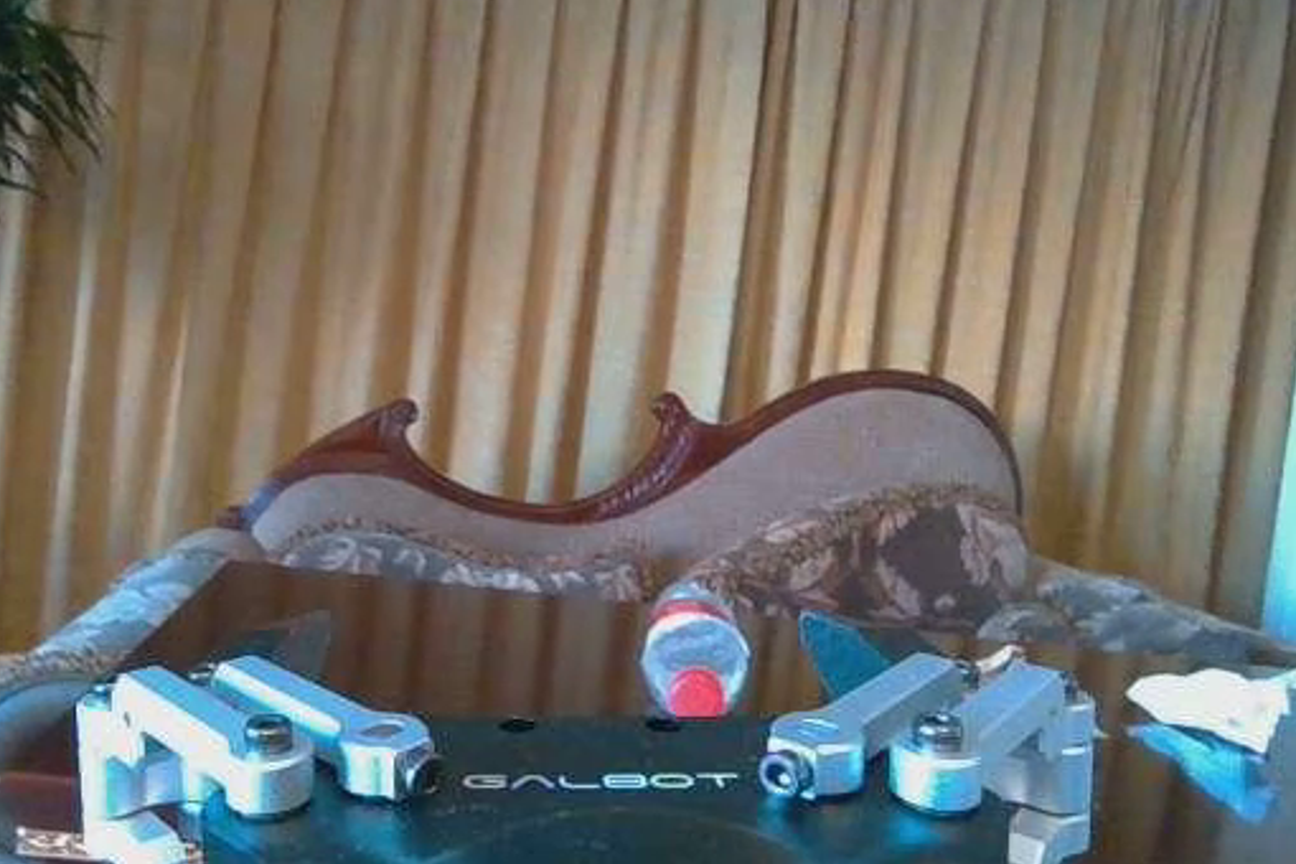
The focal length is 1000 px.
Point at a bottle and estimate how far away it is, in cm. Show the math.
Location: (692, 656)
Opposite edges: (641, 650), (750, 650)
Size in pixels = 750 − 641 = 109 px
Real size ≈ 7.6 cm
Depth = focal length × real size / size in pixels = 1000 × 7.6 / 109 = 69.7 cm
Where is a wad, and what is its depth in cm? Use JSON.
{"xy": [1221, 705], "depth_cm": 74.0}
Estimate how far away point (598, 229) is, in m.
2.632
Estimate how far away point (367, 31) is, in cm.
256.3
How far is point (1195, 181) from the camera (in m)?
2.783
